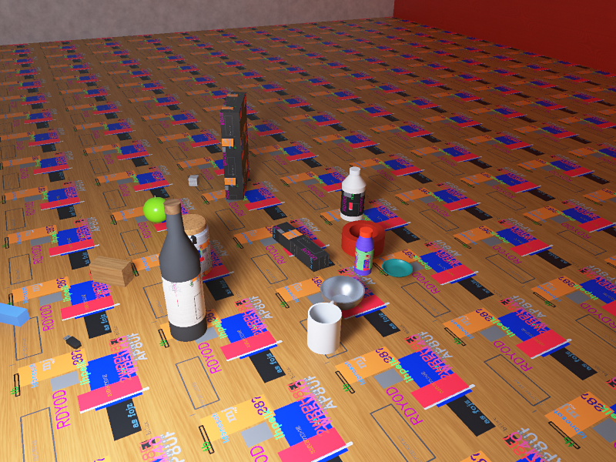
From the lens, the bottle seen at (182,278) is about 38.1 in away.
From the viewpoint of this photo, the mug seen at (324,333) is 39.3 in away.
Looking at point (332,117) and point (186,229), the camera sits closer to point (186,229).
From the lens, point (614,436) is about 34.4 in away.
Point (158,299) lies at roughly 45.7 in from the camera.
